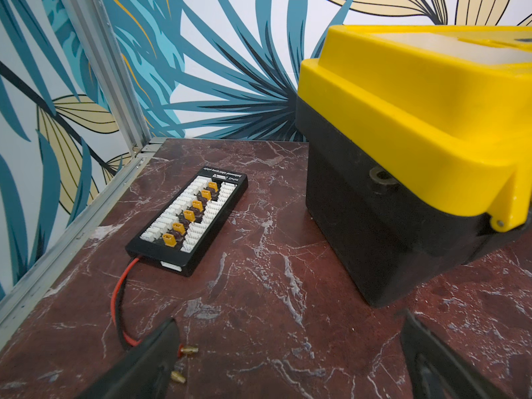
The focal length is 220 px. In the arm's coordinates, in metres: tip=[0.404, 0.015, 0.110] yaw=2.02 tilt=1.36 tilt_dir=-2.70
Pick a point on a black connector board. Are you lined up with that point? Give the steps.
Black connector board: pixel (189, 213)
Going straight down, the gripper lands at: (280, 392)
Offset right in the image ≈ -0.106 m
Offset up in the image ≈ 0.139 m
Image right, in the arm's axes = (cos(yaw), sin(yaw)) = (cos(2.02), sin(2.02)) = (-0.434, 0.901)
Image up, in the arm's axes = (-sin(yaw), cos(yaw)) = (-0.901, -0.434)
Move = offset right * image right + offset up * image up = -0.106 * (-0.434, 0.901) + 0.139 * (-0.901, -0.434) = (-0.079, -0.156) m
New position = tip + move = (0.404, 0.015) + (-0.079, -0.156) = (0.325, -0.141) m
Length of the move = sqrt((-0.079)^2 + (-0.156)^2) = 0.175 m
Lined up (within 0.02 m)? 0.175 >= 0.02, so no
